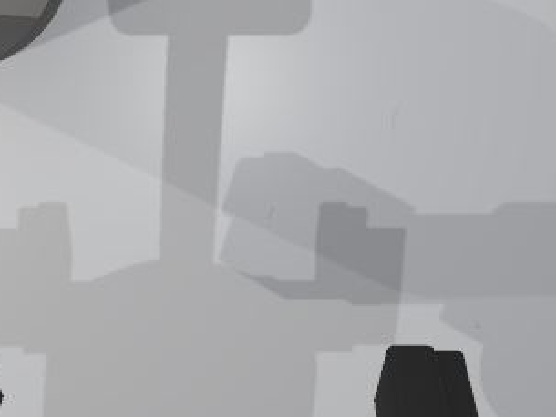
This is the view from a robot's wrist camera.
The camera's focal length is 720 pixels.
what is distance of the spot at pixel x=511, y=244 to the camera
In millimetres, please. 209 mm from the camera.
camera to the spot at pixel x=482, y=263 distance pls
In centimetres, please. Depth: 21 cm.
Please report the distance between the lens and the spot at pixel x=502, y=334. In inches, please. Around 8 in.
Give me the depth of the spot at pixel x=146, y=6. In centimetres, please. 19 cm from the camera.
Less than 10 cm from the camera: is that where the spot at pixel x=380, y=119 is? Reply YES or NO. NO.
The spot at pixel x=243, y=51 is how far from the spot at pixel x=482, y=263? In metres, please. Estimated: 0.09 m.
